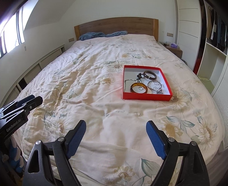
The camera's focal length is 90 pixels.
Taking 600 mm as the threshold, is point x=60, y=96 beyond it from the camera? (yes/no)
No
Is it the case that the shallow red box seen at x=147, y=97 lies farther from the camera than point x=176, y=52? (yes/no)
No
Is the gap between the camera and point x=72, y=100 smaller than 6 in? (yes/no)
No
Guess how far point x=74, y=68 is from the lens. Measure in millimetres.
About 604 mm
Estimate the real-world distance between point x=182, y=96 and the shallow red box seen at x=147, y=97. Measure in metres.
About 0.178 m
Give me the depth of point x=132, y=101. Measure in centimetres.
About 33.1 cm
